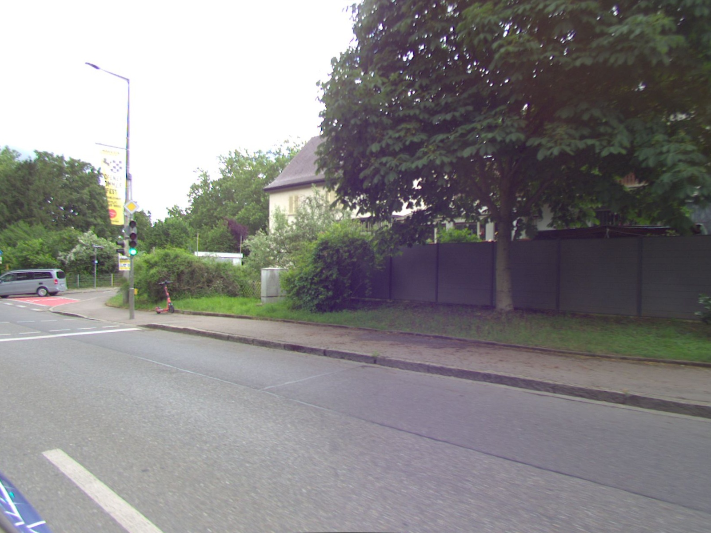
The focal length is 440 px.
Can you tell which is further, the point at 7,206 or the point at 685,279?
the point at 7,206

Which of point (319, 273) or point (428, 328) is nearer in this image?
point (428, 328)

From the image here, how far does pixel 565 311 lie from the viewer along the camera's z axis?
1156 cm

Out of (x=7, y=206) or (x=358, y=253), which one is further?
(x=7, y=206)

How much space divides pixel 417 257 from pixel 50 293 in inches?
1168

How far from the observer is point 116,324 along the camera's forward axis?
48.8 feet

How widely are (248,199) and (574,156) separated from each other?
220 ft

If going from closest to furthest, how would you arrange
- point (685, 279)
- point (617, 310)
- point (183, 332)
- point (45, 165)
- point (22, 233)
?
1. point (685, 279)
2. point (617, 310)
3. point (183, 332)
4. point (22, 233)
5. point (45, 165)

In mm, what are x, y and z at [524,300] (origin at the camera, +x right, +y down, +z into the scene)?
(4660, 919, 12257)

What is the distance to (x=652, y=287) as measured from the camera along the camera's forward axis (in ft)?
33.9

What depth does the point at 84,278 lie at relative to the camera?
37.2 meters

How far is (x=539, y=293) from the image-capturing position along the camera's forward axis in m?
12.0

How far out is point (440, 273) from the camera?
14.0 metres

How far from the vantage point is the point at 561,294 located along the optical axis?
11.6m

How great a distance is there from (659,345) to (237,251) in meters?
48.4

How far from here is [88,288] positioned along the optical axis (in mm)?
37194

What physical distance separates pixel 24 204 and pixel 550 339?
5236cm

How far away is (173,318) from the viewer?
16.2m

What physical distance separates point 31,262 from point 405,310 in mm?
35418

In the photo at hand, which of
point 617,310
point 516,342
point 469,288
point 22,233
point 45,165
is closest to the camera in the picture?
point 516,342

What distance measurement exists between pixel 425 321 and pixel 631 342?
14.4 ft

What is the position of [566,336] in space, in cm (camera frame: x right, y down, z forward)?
(413, 134, 872)

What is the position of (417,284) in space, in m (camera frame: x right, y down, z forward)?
(2.04, 0.57, 14.57)
